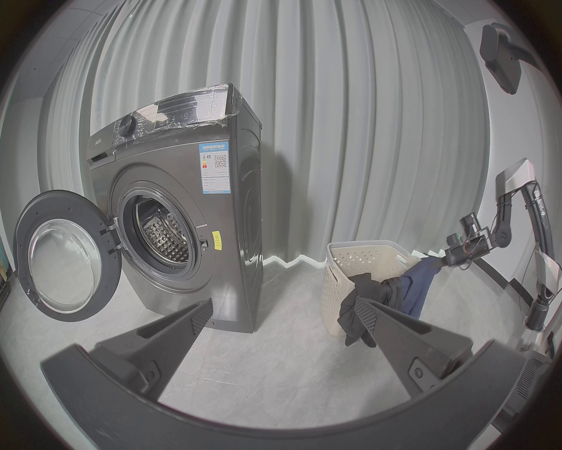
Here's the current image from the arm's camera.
What's the range from the camera to point (302, 90)? A rough figure will do. Answer in a sentence. Answer: The depth is 629 mm.
What's the range from the camera to point (371, 347)? A rough figure will do. Answer in a sentence. Answer: The depth is 485 mm.
What's the range from the camera to point (321, 124)? A rough figure will do. Answer in a sentence. Answer: The depth is 747 mm.
What's the range from the camera to point (169, 147)? A rough figure will do. Answer in a sentence. Answer: The depth is 276 mm.
What's the range from the camera to point (329, 142)? A rough figure will do. Answer in a sentence. Answer: The depth is 758 mm.
What's the range from the camera to point (233, 314)? A rough figure will do. Answer in a sentence. Answer: The depth is 503 mm.
